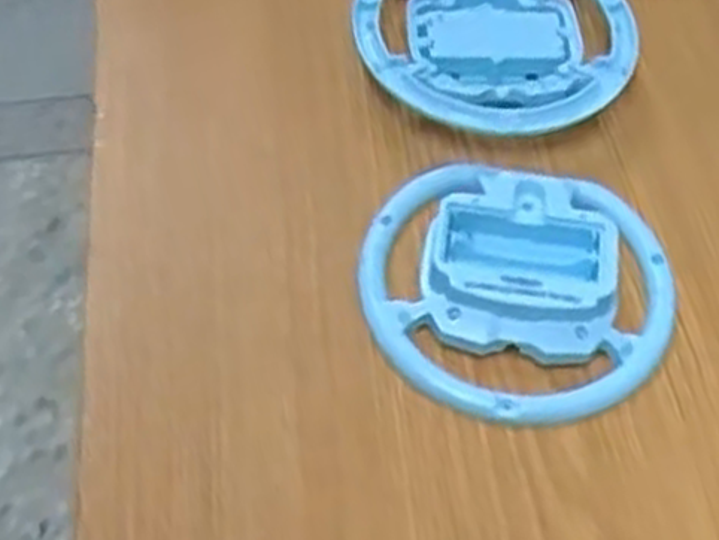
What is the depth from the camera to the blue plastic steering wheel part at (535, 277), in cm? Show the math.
Opposite edges: (357, 289), (676, 291)
Actual span across the view: about 10.6 cm
Span in pixels = sqrt((676 - 357)^2 + (291 - 289)^2) = 319 px
Focal length: about 1150 px
Depth = focal length * actual span / span in pixels = 1150 * 10.6 / 319 = 38.2 cm
